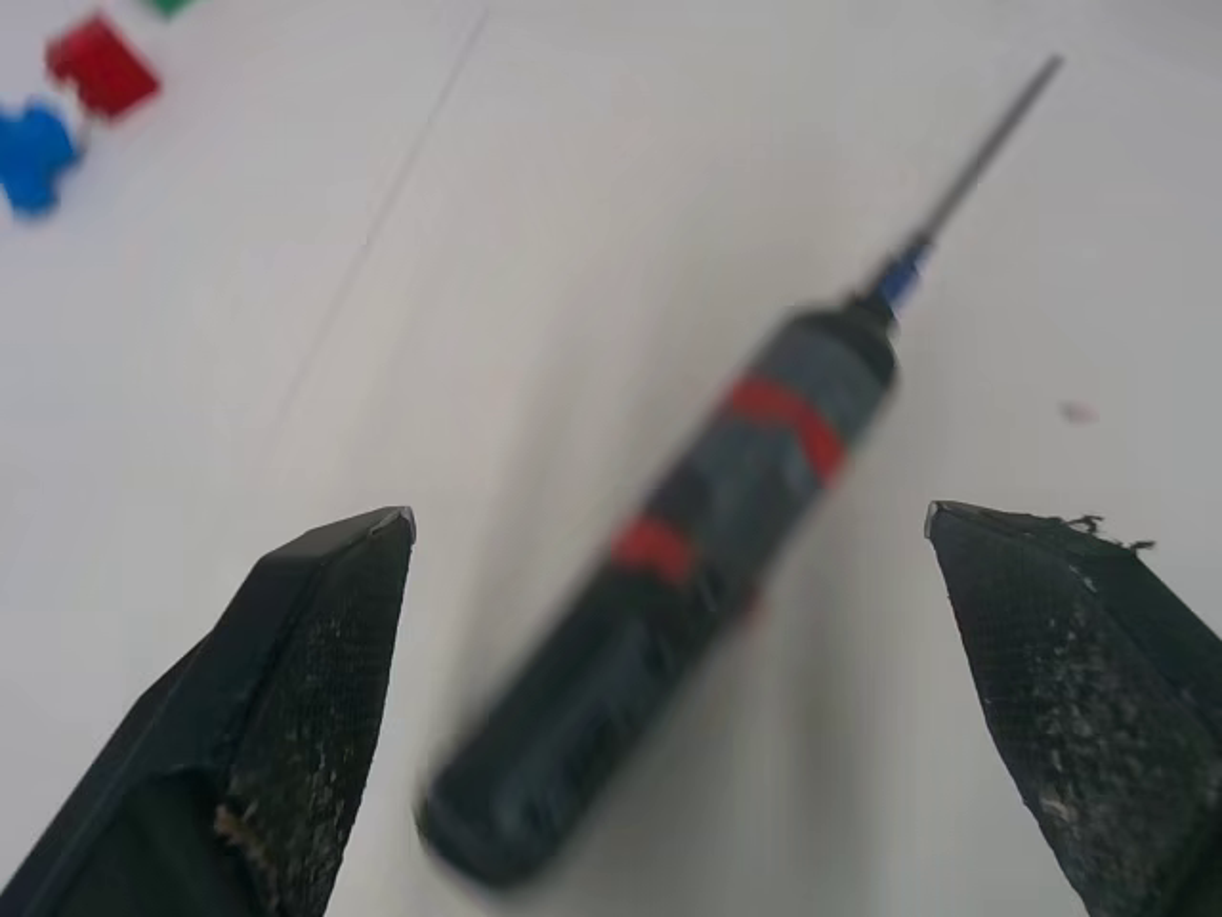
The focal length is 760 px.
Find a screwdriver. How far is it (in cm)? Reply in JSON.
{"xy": [680, 572], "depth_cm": 13.7}
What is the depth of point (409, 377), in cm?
25.3
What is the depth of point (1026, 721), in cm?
8.0
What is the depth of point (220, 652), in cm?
6.4
